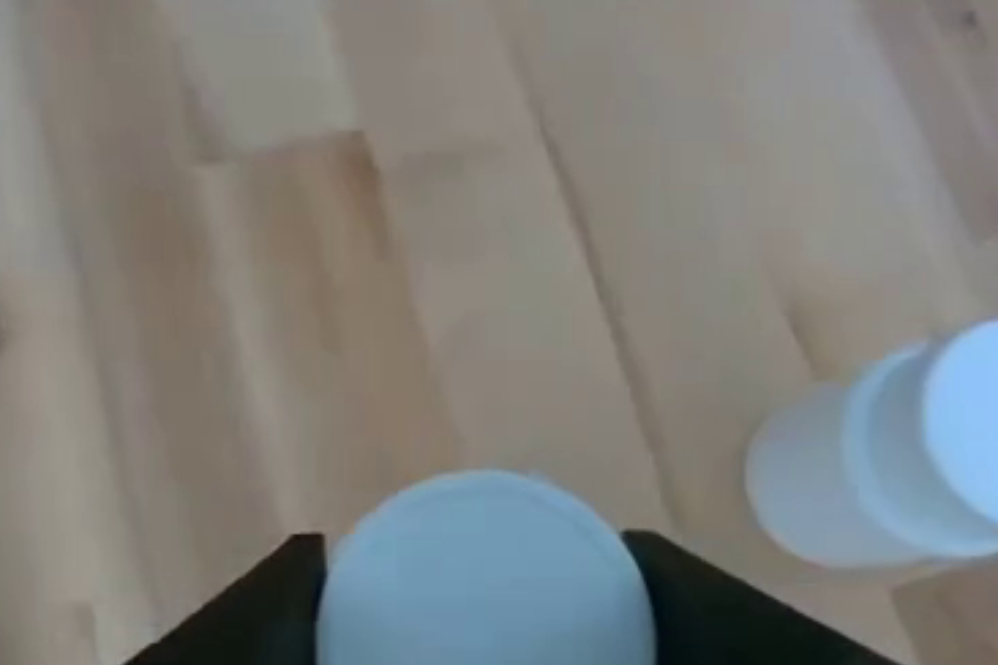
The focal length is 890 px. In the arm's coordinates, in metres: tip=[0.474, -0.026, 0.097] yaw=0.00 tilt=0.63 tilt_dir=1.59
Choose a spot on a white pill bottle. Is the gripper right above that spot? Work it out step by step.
White pill bottle: at (486, 639)
Spot straight below the gripper: (486, 576)
Error right in the image: about -0.002 m
Error up in the image: about -0.008 m
Image right, in the arm's axes = (cos(yaw), sin(yaw)) = (cos(0.00), sin(0.00)) = (1.000, 0.000)
Image up, in the arm's axes = (-sin(yaw), cos(yaw)) = (0.000, 1.000)
Move = error right * image right + error up * image up = -0.002 * (1.000, 0.000) + (-0.008) * (0.000, 1.000) = (-0.002, -0.008) m
Goal = tip + move = (0.474, -0.026) + (-0.002, -0.008) = (0.472, -0.034) m
Length of the move = sqrt((-0.002)^2 + (-0.008)^2) = 0.008 m
Lined up (within 0.02 m)? 0.008 < 0.02, so yes
